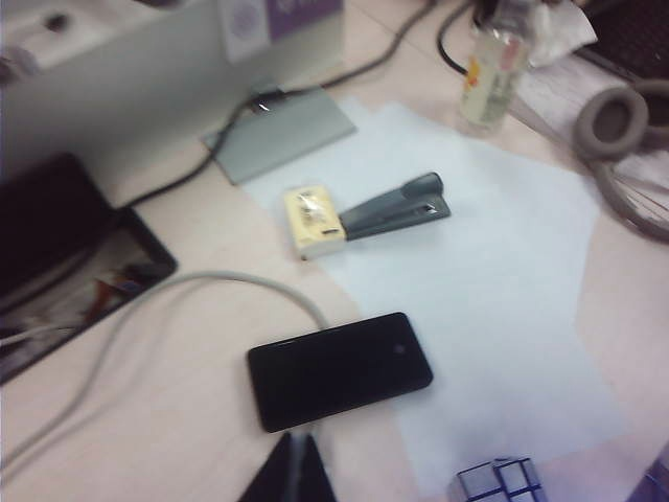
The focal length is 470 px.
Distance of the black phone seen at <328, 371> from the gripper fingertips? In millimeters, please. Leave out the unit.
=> 364
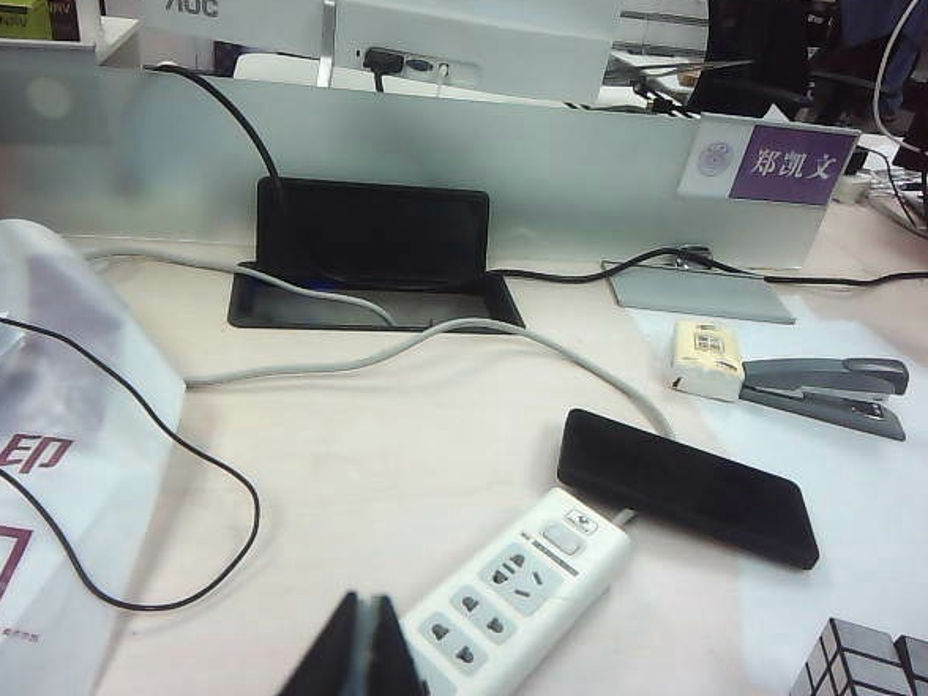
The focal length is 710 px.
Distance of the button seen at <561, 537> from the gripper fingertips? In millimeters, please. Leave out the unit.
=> 336
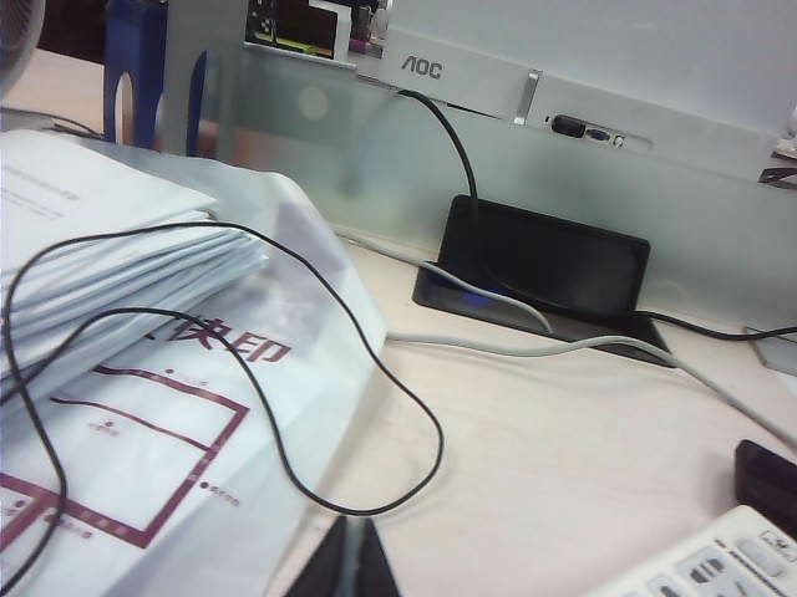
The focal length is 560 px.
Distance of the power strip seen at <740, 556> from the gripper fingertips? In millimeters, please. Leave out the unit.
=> 284
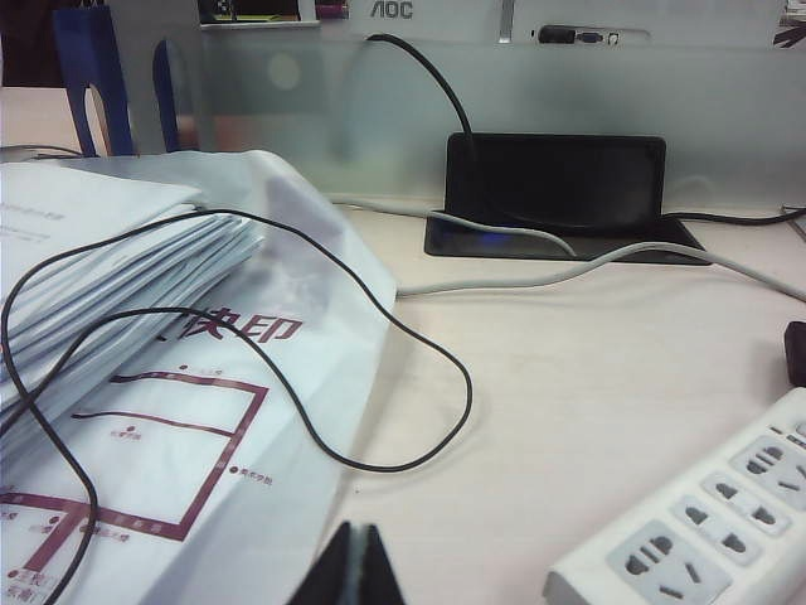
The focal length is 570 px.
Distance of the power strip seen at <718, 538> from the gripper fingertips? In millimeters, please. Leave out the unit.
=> 197
